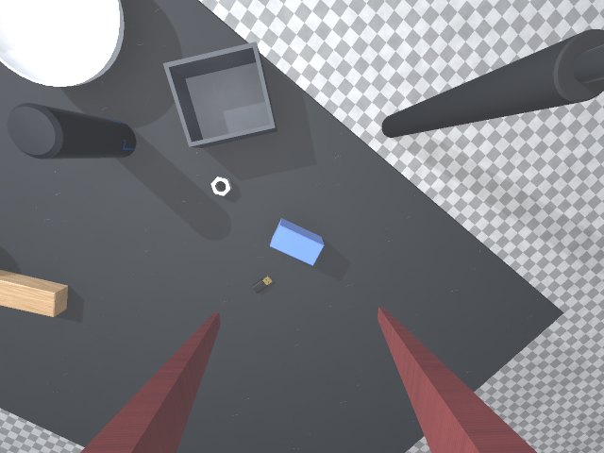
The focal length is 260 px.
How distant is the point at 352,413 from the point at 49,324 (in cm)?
59.2

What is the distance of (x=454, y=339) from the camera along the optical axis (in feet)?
1.617

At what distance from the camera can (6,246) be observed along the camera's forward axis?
1.400 feet

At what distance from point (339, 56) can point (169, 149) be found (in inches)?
35.33

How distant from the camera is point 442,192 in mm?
1166

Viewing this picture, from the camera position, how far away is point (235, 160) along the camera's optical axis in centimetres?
40.0

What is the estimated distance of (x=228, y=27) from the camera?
35.5 cm

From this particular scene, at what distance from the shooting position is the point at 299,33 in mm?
996

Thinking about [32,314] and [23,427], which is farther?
[23,427]

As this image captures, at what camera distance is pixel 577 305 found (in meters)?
1.332

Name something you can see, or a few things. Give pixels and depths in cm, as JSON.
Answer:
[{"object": "plug", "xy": [261, 284], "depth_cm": 44.6}, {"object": "bowl", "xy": [60, 39], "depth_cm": 35.0}, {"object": "can", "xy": [68, 134], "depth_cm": 27.1}, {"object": "bin", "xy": [222, 95], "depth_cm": 37.3}, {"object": "block", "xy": [296, 242], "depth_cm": 38.8}, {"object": "nut", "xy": [217, 189], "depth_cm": 40.2}]

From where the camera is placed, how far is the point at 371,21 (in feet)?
3.250

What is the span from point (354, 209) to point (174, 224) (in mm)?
292

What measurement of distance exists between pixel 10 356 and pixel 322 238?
0.608 m

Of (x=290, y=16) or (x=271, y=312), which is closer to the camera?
(x=271, y=312)

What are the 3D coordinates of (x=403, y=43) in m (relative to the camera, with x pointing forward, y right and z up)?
(1.012, 0.391, 0.704)

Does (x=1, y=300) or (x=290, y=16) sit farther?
(x=290, y=16)

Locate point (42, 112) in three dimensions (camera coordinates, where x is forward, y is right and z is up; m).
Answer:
(0.255, -0.252, 0.111)
